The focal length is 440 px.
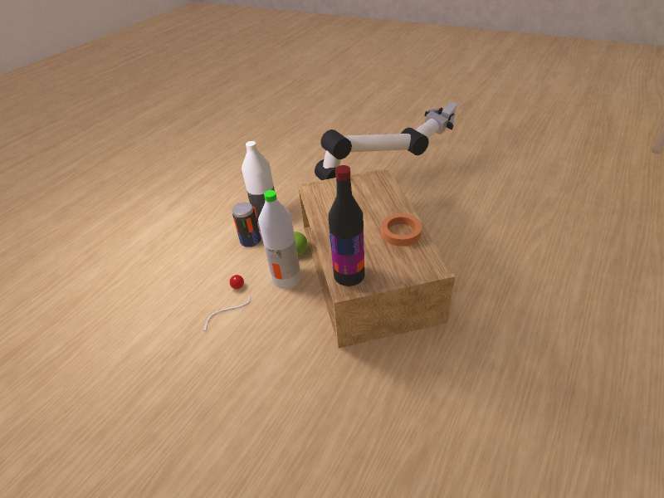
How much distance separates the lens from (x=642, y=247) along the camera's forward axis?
1.326m

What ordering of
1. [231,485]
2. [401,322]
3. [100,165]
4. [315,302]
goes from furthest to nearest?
1. [100,165]
2. [315,302]
3. [401,322]
4. [231,485]

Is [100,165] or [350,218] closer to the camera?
[350,218]

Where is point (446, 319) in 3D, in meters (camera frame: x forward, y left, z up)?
(1.160, -0.302, -0.184)

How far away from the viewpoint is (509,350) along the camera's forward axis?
1097mm

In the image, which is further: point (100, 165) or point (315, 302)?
point (100, 165)

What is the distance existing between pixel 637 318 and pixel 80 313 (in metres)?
1.527

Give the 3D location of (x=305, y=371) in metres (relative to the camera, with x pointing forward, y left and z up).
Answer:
(1.093, 0.065, -0.303)

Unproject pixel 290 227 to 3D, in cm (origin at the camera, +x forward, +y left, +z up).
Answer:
(117.7, 11.2, 5.6)

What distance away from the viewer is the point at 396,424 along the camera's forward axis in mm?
978

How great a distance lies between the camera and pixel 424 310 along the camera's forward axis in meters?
1.112

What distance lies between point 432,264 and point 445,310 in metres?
0.133

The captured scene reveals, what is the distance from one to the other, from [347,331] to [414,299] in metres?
0.184

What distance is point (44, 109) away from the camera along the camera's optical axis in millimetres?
2397

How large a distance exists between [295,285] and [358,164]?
682mm

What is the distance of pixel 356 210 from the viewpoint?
36.54 inches

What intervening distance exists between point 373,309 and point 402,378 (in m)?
0.179

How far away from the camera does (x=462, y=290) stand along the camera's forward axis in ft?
4.100

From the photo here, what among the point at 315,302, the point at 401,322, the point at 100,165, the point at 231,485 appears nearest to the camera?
the point at 231,485

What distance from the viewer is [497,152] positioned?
1772 mm

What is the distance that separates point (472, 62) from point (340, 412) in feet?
7.145

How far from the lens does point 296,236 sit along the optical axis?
53.65 inches

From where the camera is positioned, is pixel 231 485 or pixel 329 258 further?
pixel 329 258
